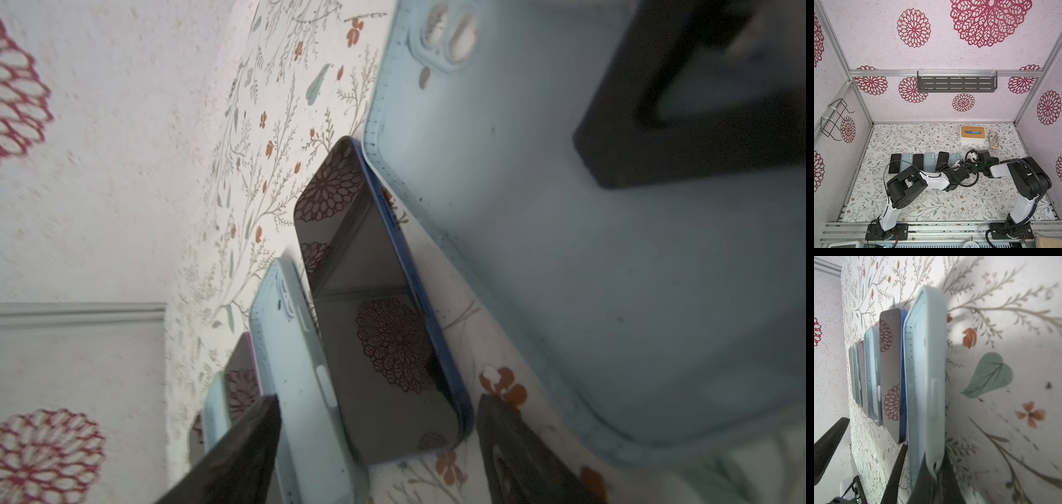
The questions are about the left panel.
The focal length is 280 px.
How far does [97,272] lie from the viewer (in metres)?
0.489

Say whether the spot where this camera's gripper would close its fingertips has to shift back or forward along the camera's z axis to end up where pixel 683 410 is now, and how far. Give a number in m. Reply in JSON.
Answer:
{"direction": "back", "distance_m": 0.032}

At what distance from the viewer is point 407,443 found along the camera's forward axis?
0.112 m

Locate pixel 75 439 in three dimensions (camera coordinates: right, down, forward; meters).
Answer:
(-0.506, 0.295, 0.464)

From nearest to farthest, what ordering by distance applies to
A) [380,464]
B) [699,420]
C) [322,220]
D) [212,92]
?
[699,420] < [380,464] < [322,220] < [212,92]

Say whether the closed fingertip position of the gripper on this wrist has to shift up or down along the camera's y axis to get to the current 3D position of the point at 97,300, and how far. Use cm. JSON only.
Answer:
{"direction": "down", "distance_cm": 3.8}

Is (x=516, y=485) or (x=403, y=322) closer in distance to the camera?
(x=516, y=485)

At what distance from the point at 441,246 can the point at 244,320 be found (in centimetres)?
23.4

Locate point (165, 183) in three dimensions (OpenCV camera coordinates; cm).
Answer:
(-34.0, -9.6, 44.2)

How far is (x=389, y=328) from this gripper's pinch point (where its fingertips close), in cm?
3.4

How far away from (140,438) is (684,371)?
0.732m

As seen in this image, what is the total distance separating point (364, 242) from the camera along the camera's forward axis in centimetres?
14.1

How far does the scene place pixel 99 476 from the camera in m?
0.451

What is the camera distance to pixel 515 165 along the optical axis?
0.091 metres

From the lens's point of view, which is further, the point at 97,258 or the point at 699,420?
the point at 97,258

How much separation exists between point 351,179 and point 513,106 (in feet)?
0.276

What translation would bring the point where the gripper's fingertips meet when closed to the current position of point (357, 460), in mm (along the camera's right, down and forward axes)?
(-13, 48, 45)

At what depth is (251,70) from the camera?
31.3cm

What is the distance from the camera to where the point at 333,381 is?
0.151 metres

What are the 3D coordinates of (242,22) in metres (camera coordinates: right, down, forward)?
(-0.176, -0.266, 0.353)

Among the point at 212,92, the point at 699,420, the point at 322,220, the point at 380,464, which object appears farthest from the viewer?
the point at 212,92

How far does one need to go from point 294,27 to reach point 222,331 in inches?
11.66

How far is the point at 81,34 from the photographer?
0.303 metres

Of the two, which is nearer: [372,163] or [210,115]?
[372,163]

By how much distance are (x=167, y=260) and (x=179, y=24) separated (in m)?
0.374

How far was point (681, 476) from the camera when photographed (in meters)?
0.062

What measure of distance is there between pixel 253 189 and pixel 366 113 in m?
0.177
